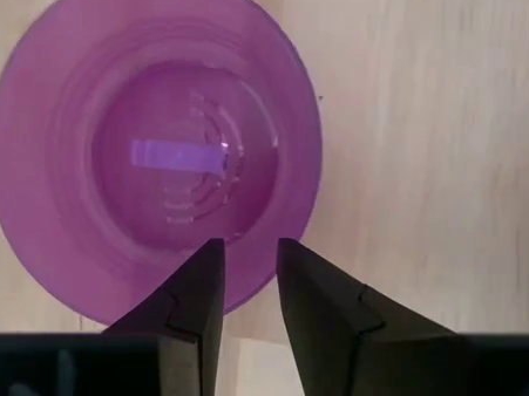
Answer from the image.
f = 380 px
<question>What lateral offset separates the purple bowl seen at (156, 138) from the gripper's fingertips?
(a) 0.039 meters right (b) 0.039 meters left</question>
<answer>b</answer>
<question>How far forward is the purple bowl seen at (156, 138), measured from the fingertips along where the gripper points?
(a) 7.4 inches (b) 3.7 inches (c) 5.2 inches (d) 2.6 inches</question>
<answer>d</answer>
